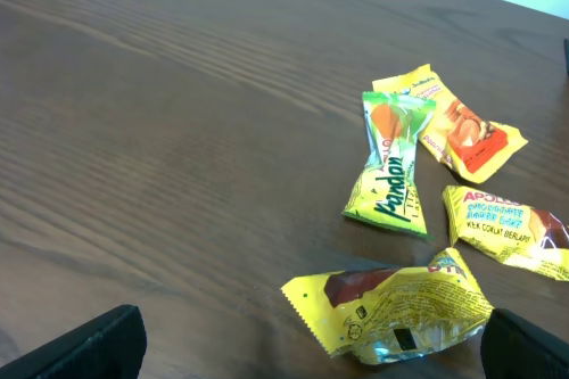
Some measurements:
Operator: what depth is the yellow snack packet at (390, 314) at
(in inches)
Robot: 7 in
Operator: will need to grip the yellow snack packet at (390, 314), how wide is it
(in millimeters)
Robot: 46 mm
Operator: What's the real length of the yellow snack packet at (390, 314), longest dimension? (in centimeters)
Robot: 9 cm
